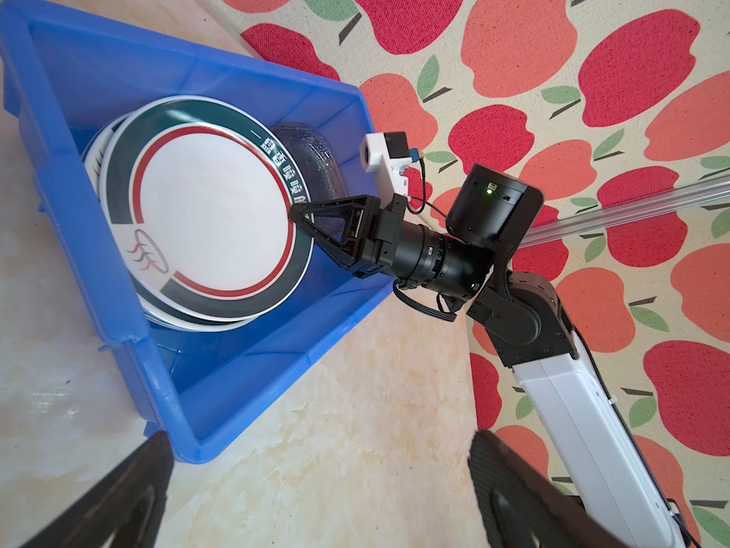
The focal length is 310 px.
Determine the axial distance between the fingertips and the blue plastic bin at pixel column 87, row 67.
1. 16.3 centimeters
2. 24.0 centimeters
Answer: 1
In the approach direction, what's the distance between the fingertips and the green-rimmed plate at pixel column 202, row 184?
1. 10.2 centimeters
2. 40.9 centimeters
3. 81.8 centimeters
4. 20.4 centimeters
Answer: 4
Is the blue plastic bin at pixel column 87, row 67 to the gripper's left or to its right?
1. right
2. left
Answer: 2
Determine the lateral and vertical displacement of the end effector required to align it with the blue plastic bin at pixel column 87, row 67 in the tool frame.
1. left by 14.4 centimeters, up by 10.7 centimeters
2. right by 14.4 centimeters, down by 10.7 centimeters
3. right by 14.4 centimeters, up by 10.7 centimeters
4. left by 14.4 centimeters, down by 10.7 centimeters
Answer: 1
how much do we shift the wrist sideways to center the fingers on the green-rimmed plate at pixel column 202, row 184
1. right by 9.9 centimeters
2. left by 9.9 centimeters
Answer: 2
